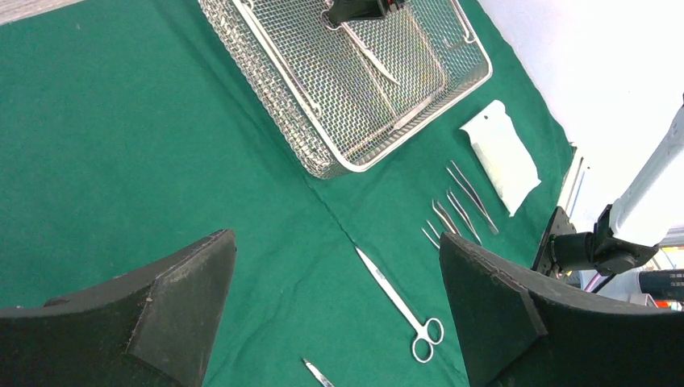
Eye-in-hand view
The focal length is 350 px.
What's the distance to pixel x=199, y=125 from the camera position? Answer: 0.323 meters from the camera.
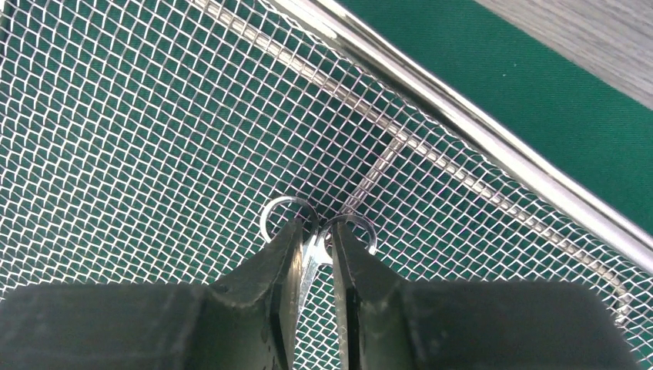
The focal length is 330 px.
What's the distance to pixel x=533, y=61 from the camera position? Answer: 0.125 meters from the camera.
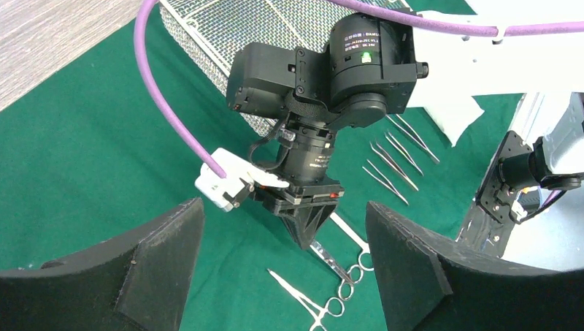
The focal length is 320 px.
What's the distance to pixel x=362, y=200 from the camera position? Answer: 0.491 meters from the camera.
